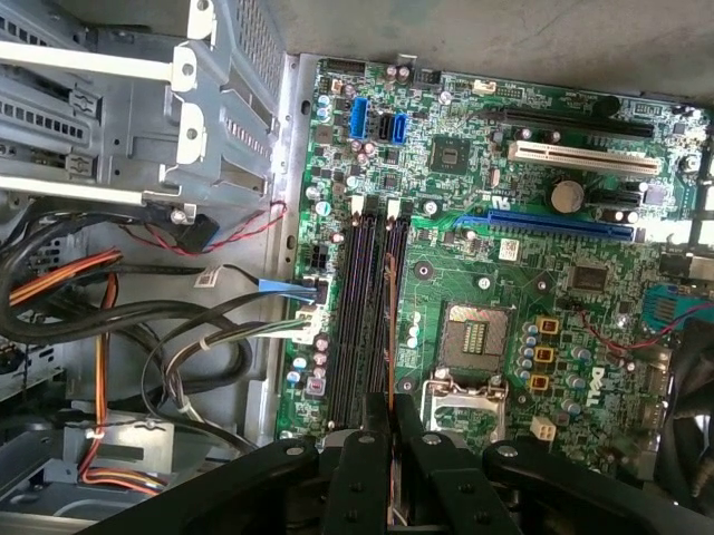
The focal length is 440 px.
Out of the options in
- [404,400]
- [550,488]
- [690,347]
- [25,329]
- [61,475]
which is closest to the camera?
[550,488]

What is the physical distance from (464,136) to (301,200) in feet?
0.35

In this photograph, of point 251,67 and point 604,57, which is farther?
point 604,57

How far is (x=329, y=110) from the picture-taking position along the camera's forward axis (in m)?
0.27

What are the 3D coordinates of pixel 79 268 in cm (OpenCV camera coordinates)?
(-14.8, -0.2, 23.3)

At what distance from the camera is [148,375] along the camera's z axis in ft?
0.90

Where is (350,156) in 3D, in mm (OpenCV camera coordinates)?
(-4, -70, 269)

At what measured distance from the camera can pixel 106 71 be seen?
12.9cm

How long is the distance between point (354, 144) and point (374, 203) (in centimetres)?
3.7

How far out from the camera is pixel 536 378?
0.912 ft

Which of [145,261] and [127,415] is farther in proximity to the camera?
[145,261]

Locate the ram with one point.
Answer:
(391,312)

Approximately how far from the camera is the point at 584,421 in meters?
0.29

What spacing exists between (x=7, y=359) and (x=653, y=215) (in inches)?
15.64

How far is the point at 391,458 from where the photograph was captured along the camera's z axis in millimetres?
112

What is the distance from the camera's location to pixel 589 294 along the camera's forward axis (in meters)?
0.28

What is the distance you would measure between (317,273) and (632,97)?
0.726 ft

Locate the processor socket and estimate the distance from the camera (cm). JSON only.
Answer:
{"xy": [474, 336], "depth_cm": 28.1}

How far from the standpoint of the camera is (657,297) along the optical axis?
10.69 inches
